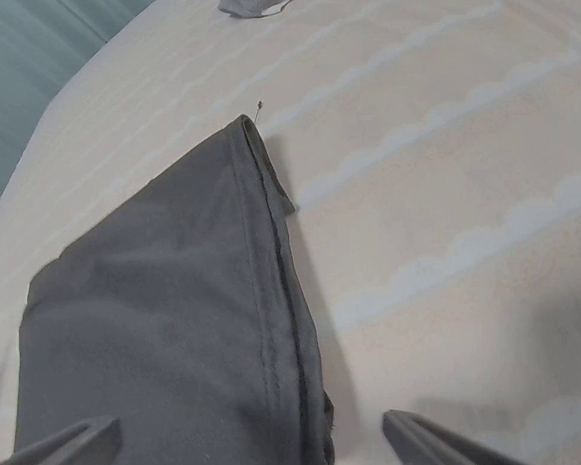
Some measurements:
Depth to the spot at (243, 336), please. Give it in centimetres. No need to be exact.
14cm
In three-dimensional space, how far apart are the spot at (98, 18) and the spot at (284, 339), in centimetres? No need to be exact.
177cm
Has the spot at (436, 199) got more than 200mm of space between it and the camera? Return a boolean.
false
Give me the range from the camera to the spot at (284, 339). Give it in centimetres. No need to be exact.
13cm
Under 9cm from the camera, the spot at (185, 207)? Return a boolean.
false
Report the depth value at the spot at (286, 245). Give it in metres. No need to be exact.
0.16m
